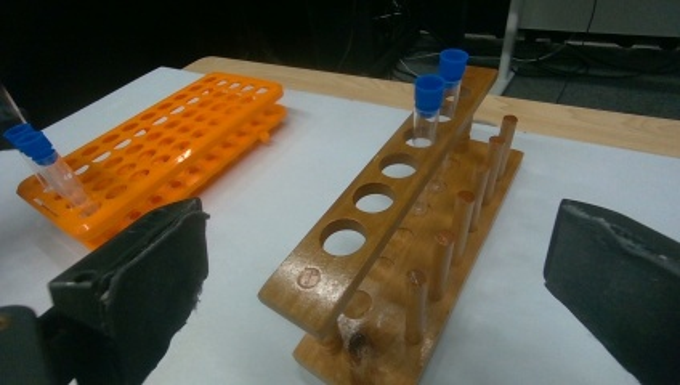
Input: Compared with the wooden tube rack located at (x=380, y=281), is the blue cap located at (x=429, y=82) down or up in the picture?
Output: up
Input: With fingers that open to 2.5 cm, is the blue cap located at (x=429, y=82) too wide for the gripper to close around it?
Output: nope
